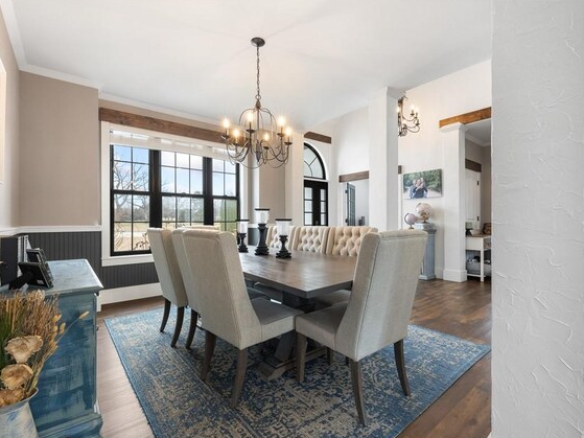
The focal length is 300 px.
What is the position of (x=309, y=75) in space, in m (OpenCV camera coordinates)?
(0.20, -1.58, 3.30)

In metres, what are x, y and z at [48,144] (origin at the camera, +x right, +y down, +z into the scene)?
(-2.62, -0.80, 3.28)

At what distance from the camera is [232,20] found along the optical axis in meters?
2.39

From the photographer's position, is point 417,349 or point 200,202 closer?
point 417,349

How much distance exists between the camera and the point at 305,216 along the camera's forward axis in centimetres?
673

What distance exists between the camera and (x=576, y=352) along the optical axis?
2.65ft

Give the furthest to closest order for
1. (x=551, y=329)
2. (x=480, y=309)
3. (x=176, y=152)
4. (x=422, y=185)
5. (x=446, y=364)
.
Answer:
(x=422, y=185)
(x=176, y=152)
(x=480, y=309)
(x=446, y=364)
(x=551, y=329)

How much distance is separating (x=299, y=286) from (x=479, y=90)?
504 cm

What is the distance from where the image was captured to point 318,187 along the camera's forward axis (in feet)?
23.0

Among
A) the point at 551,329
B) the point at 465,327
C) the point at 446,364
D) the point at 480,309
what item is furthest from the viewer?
the point at 480,309

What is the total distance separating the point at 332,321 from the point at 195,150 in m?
3.67

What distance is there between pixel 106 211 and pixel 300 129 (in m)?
3.18

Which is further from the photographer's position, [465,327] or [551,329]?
[465,327]

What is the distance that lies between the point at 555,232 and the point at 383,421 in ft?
4.20

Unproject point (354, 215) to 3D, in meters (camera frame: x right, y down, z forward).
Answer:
(1.63, -0.08, 7.74)

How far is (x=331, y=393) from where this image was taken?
5.95 feet

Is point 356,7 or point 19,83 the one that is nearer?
point 356,7

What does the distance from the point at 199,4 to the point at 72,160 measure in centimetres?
236

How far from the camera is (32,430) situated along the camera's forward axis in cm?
124

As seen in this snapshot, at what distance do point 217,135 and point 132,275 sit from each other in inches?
94.6

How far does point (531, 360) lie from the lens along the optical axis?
877 mm

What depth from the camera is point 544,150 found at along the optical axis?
849 millimetres

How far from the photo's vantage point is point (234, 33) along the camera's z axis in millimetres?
2567
